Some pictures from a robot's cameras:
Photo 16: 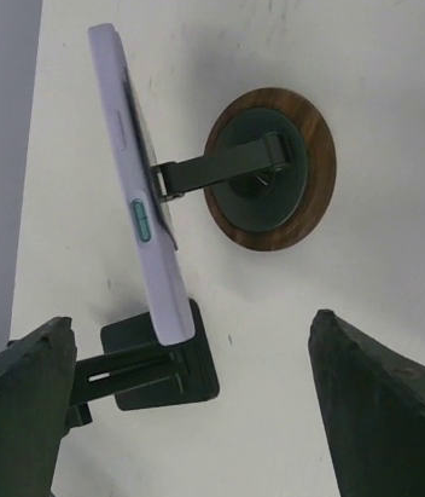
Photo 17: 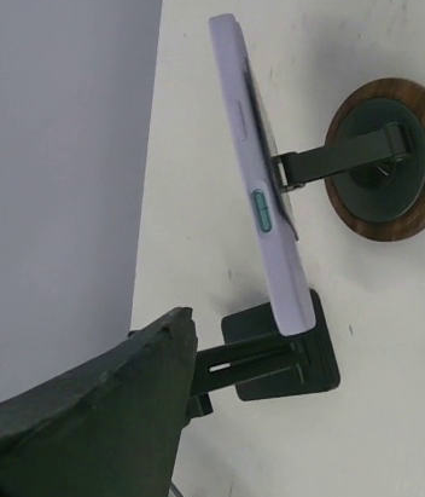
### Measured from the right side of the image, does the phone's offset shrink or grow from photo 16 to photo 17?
Shrink

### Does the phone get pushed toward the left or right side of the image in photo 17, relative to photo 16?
Right

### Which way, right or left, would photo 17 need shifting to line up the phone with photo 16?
Left

